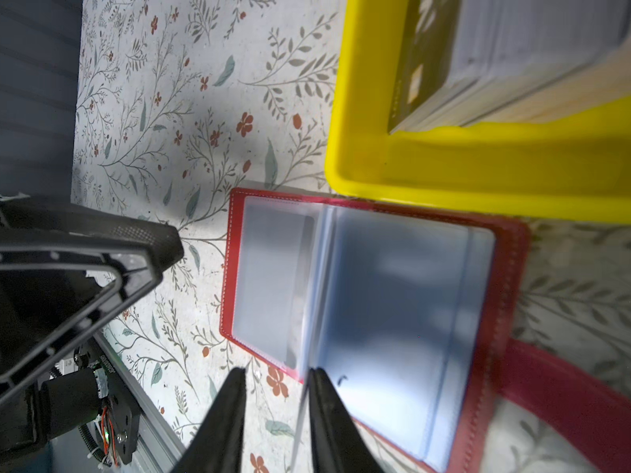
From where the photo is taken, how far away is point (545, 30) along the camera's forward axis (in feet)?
0.231

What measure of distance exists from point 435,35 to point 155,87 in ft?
0.927

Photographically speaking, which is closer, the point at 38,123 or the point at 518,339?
the point at 518,339

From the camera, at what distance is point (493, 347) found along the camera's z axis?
10.9 centimetres

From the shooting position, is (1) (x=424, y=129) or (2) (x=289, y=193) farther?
(2) (x=289, y=193)

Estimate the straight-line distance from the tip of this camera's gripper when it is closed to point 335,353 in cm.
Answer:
5.3

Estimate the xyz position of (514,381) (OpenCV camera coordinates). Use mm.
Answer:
(70, 49, 108)

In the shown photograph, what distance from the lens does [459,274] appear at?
11.2cm

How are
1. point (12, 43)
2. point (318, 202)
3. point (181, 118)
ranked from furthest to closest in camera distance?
1. point (12, 43)
2. point (181, 118)
3. point (318, 202)

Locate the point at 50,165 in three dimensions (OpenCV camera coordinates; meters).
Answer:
(-0.496, -0.125, 0.427)

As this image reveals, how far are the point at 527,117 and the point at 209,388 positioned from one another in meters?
0.250

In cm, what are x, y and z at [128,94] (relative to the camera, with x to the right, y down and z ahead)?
(-23.2, -16.6, 29.6)

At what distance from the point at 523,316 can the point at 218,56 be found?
9.62 inches

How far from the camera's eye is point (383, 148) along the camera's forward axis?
13.1cm

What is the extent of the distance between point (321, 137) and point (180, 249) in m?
0.097

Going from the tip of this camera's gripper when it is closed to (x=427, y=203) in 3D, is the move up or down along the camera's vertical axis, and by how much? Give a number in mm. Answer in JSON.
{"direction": "up", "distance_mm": 58}

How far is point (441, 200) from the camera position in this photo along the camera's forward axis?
0.286ft

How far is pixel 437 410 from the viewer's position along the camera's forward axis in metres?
0.117

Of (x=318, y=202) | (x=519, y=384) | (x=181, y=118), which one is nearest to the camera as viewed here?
(x=519, y=384)

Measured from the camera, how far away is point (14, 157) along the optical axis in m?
0.387

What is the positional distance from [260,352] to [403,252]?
10.7cm

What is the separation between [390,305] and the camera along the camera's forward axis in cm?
12.6

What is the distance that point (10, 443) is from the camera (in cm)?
22.0

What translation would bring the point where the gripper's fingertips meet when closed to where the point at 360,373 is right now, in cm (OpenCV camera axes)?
(3.5, 1.4, 4.0)

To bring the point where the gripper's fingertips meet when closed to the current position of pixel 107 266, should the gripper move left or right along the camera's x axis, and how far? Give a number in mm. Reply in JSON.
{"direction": "left", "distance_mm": 58}

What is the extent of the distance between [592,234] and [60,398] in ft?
1.509

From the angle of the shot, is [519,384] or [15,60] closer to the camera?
[519,384]
